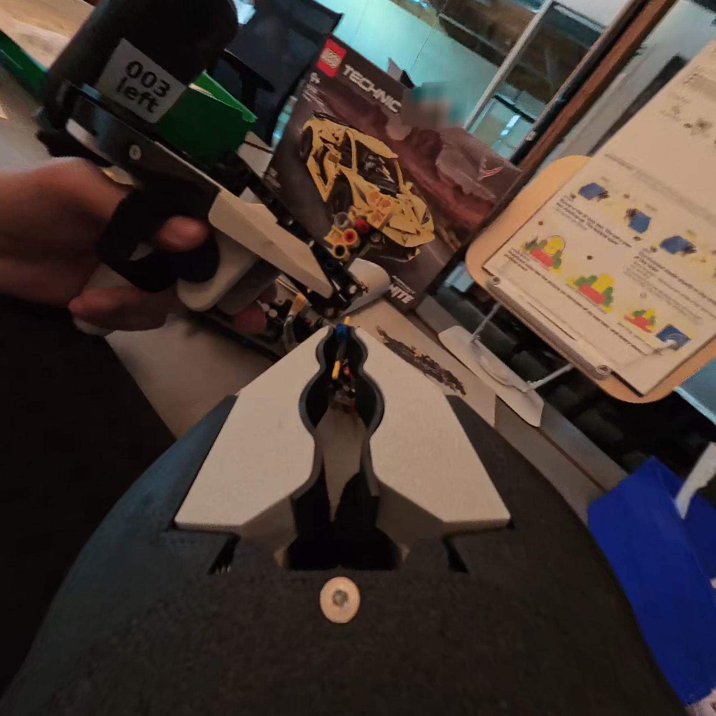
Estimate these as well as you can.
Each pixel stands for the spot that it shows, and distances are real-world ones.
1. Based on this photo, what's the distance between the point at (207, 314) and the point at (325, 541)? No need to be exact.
~21 centimetres
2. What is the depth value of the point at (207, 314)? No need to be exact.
About 30 centimetres from the camera.
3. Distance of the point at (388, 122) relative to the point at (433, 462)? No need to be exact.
About 60 centimetres, straight-line.
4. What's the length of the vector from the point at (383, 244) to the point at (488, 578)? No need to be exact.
Estimated: 58 centimetres.
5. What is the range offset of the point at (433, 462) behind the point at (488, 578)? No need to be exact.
The gap is 2 centimetres.
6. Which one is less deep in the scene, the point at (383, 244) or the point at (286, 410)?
The point at (286, 410) is the nearer one.
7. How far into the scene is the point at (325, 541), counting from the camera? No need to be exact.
22 centimetres or so.
